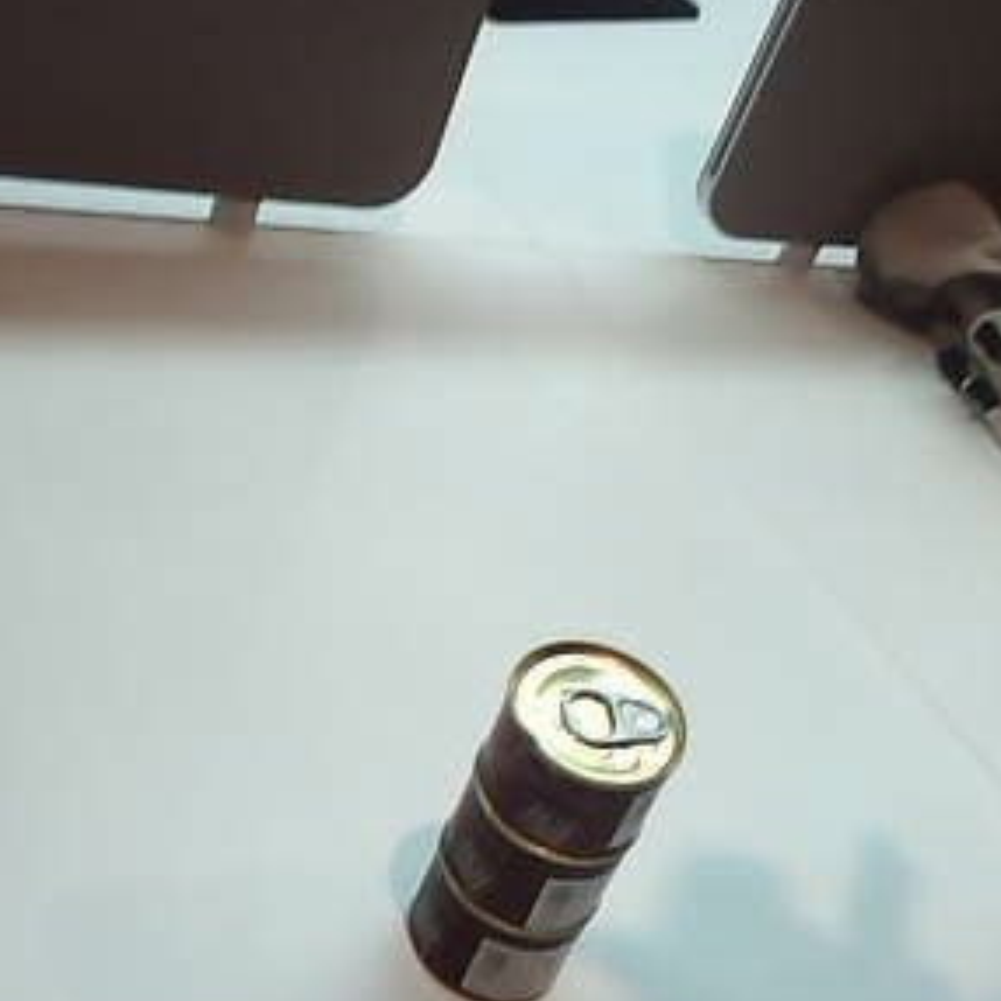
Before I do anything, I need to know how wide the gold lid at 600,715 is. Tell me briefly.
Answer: Maybe 2.0 inches.
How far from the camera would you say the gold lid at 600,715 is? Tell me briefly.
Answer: Roughly 17.9 inches.
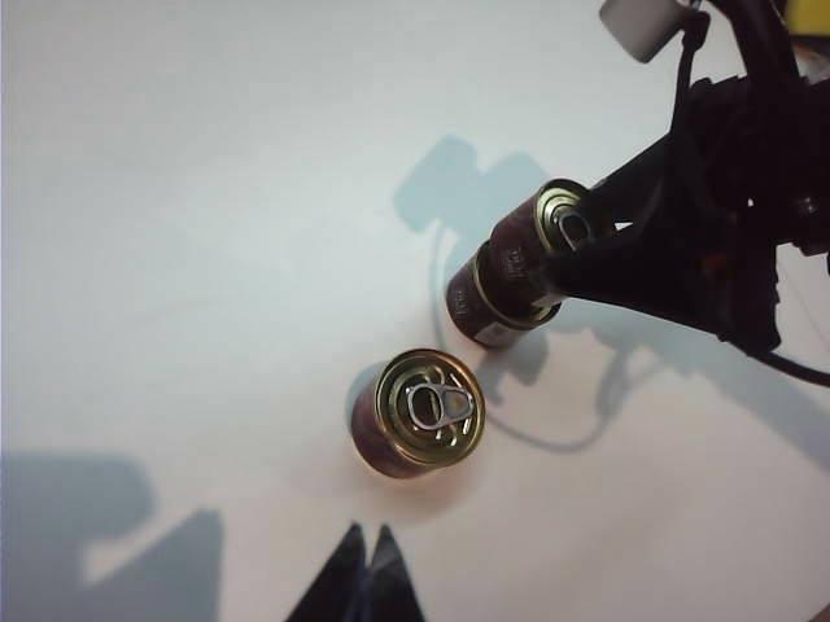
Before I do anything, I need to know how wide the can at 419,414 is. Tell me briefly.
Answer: Maybe 2.4 inches.
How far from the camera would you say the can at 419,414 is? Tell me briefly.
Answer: Roughly 10.1 inches.
